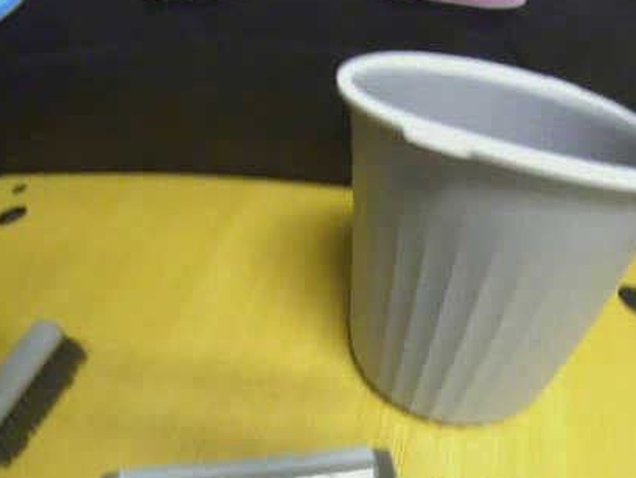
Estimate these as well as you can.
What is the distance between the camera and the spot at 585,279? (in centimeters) Roughly 20.4 cm.
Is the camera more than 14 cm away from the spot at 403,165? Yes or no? Yes.
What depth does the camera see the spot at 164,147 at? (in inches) Roughly 21.1 in.
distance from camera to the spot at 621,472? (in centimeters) Roughly 26.2 cm.
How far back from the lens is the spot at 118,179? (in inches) Roughly 22.7 in.
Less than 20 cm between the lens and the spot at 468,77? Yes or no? No.
